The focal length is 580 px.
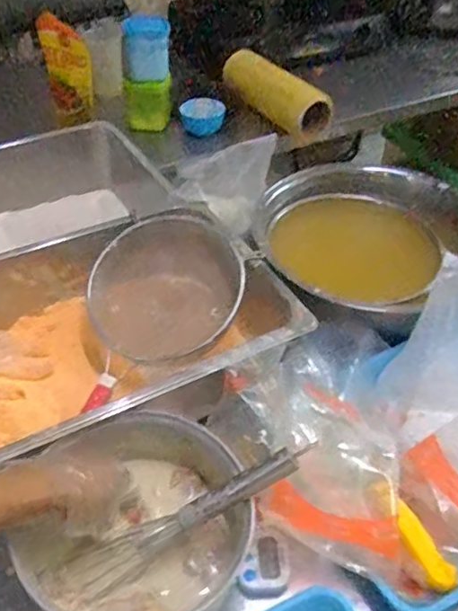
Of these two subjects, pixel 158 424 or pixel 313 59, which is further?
pixel 313 59

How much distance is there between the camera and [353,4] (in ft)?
5.314

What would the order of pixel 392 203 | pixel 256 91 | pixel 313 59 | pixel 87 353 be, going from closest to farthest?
pixel 87 353, pixel 392 203, pixel 256 91, pixel 313 59

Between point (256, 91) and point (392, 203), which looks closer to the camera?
point (392, 203)

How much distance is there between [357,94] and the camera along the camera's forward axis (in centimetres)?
174.4

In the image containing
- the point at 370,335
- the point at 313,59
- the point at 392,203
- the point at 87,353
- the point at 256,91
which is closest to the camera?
the point at 370,335

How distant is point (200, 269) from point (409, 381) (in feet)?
1.120

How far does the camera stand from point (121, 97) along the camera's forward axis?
1.325 metres

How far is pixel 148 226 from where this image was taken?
0.858m

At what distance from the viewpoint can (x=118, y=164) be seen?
46.81 inches

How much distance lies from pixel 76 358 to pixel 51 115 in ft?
1.907

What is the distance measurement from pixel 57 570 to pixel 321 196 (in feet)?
2.344

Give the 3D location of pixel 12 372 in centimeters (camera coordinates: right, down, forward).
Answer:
(-29.5, 9.1, 77.3)

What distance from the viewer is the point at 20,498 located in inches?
18.34

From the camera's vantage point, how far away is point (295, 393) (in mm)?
698

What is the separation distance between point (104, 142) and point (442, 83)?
105.6 cm

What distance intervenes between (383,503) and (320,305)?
0.260 meters

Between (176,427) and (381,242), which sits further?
(381,242)

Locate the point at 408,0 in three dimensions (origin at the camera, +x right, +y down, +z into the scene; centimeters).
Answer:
(49.6, -84.4, 164.8)

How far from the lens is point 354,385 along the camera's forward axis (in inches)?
30.90

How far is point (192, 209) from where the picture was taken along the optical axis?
0.886 meters

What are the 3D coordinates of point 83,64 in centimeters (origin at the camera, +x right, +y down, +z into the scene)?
(-27.5, -45.4, 109.8)

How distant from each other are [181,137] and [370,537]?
38.75 inches
